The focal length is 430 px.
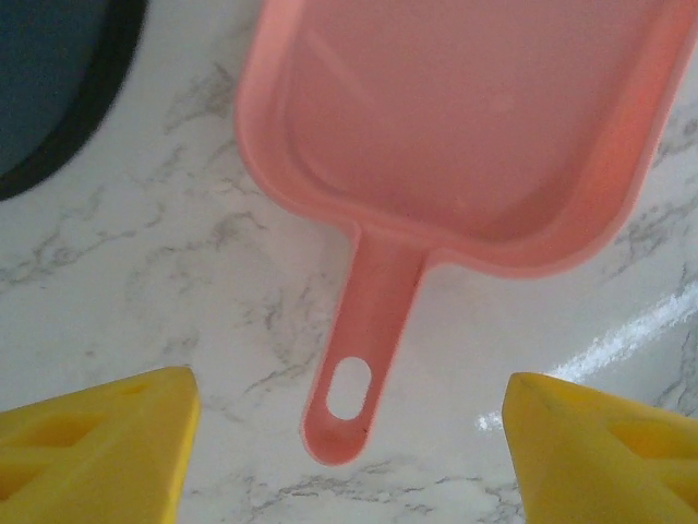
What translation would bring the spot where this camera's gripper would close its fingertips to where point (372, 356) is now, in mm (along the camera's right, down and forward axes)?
(8, 4, 52)

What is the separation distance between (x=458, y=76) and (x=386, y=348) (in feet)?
0.346

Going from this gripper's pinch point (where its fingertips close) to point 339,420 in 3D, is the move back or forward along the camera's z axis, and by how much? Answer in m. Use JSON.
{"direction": "forward", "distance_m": 0.053}

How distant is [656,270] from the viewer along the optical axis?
163 mm

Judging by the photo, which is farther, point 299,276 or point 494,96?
point 299,276

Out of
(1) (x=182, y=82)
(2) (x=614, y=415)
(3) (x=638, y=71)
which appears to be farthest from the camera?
(1) (x=182, y=82)

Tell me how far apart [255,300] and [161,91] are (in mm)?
99

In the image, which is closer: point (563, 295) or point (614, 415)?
point (614, 415)

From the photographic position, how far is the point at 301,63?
0.560 ft

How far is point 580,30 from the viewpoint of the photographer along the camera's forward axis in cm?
15.3

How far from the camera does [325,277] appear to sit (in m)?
0.185

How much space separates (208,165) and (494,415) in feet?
0.538

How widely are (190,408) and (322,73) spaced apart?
134 mm

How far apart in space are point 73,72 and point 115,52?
0.061 feet

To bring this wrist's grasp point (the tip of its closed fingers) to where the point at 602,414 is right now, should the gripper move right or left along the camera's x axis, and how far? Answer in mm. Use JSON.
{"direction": "right", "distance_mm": 44}

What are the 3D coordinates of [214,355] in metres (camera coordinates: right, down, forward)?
(-0.063, 0.045, 0.200)

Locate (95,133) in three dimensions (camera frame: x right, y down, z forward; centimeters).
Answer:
(-11.3, -5.7, 19.0)

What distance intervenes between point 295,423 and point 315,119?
136mm

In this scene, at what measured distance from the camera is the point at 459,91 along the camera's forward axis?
163 millimetres

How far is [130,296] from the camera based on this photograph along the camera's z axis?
20.2 cm

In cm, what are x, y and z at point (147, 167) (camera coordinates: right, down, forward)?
(-8.9, -4.1, 18.9)

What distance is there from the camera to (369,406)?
0.147 metres

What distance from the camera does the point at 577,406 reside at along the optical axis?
7.8 cm

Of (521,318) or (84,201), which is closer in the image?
(521,318)

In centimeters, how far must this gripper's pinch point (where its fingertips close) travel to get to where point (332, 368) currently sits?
5.4

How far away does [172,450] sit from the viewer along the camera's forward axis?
87 mm

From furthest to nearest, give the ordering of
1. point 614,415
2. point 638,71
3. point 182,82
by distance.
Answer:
point 182,82, point 638,71, point 614,415
